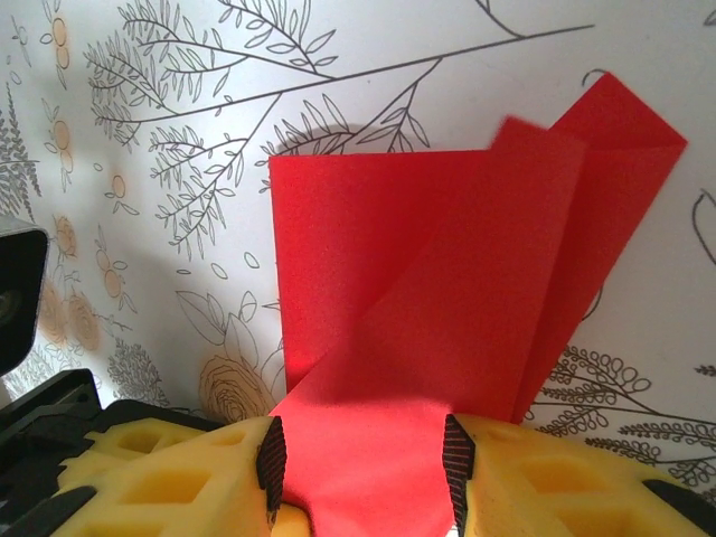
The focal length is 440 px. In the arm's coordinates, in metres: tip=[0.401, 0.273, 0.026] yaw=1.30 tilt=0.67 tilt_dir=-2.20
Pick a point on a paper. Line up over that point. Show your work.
Paper: pixel (448, 281)
Spot straight below the gripper: (385, 419)
Gap right in the picture: about 0.014 m
Gap up in the picture: about 0.034 m
Picture right, in the arm's axes = (cos(yaw), sin(yaw)) = (cos(1.30), sin(1.30)) = (0.267, 0.964)
Picture up, in the arm's axes = (-sin(yaw), cos(yaw)) = (-0.964, 0.267)
Move = gap right * picture right + gap up * picture up = 0.014 * (0.267, 0.964) + 0.034 * (-0.964, 0.267) = (-0.029, 0.023) m
New position = tip + move = (0.401, 0.273) + (-0.029, 0.023) = (0.372, 0.296) m
Distance to move = sqrt((-0.029)^2 + 0.023^2) = 0.037 m
Already lined up (within 0.02 m)? 0.037 >= 0.02, so no
